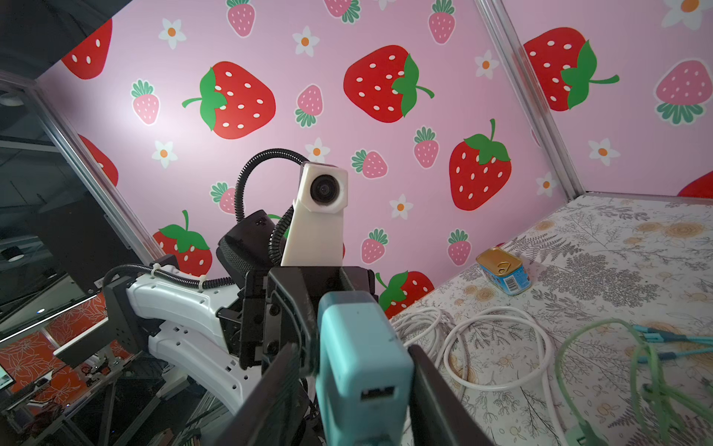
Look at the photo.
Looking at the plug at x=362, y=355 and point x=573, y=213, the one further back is point x=573, y=213.
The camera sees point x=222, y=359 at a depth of 38.3cm.
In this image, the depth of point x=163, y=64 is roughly 60.5cm.
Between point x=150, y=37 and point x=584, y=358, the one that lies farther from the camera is point x=150, y=37.
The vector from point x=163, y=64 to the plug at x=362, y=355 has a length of 80.0cm.
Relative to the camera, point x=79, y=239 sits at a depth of 66.8cm.
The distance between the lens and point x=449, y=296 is 58.3cm.
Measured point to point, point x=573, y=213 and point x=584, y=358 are 37.5cm apart.
